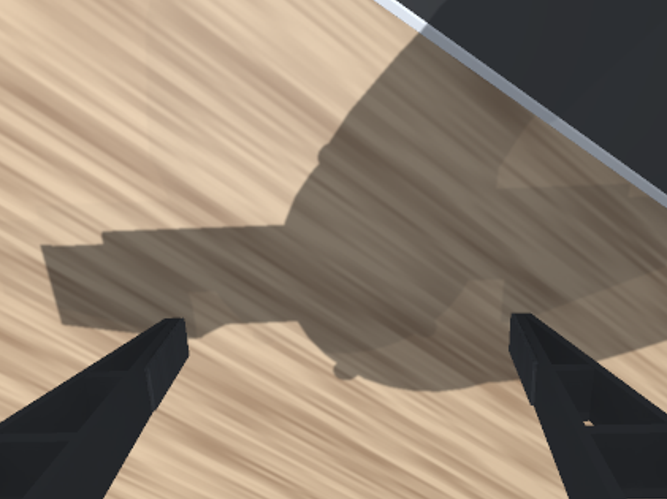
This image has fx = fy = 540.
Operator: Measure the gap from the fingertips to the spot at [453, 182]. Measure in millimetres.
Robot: Distance is 39 millimetres.
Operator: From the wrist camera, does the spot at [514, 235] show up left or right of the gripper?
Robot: Looks like right.
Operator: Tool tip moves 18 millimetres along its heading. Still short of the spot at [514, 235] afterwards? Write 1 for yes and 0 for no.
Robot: 0
